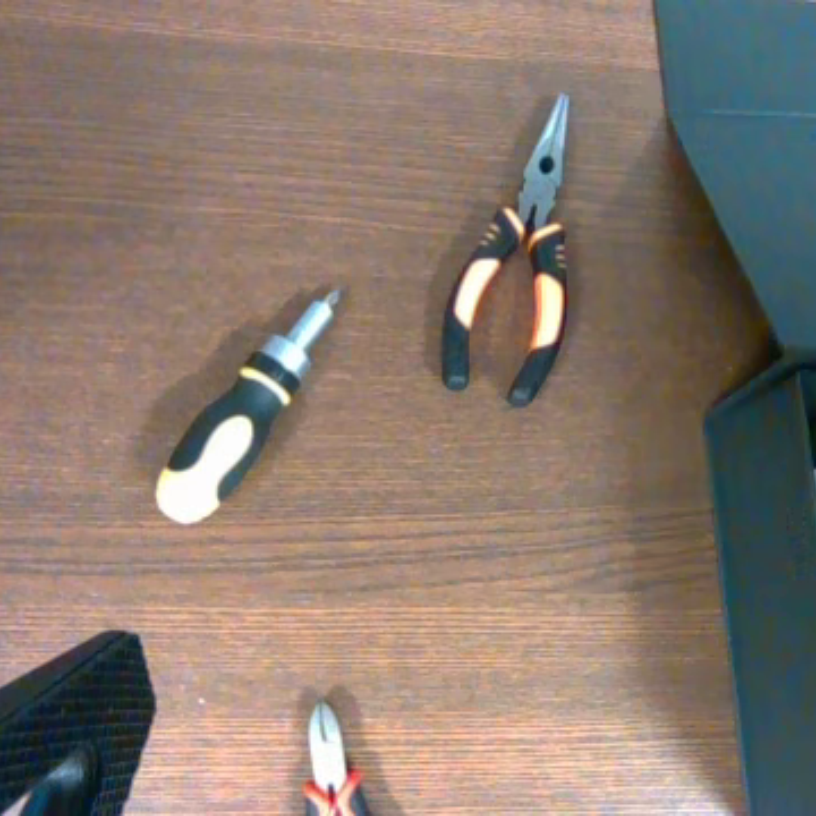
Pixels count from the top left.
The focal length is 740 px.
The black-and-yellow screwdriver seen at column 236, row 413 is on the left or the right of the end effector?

left

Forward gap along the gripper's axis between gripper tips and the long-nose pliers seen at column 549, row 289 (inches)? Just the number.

10.1

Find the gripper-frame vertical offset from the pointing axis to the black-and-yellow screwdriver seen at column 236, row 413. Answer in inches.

2.4 down

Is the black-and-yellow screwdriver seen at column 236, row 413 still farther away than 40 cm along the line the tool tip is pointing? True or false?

false

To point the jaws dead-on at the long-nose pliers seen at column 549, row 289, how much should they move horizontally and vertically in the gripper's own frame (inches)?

1.0 to the right and 1.0 down

